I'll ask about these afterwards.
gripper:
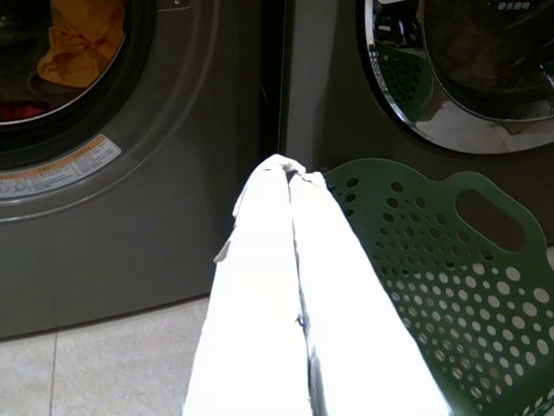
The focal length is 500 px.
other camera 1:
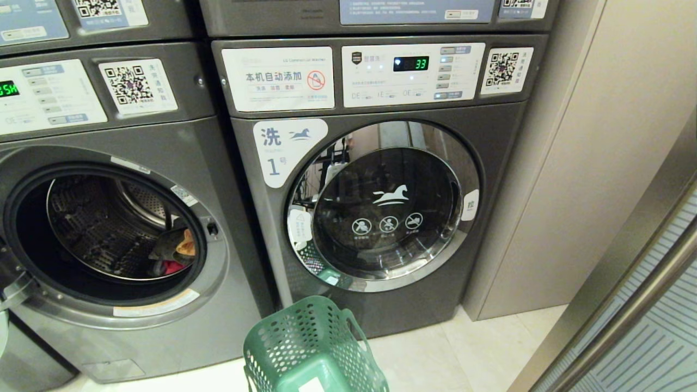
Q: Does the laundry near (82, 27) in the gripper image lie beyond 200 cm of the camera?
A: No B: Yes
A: A
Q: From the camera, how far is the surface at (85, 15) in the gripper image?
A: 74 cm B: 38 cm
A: A
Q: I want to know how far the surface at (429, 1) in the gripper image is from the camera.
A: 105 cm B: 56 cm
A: B
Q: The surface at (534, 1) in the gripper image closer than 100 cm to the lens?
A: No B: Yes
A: B
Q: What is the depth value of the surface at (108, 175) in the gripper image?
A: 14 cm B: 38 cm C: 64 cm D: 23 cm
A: C
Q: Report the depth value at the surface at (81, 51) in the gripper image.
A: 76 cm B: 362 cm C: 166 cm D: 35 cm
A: A
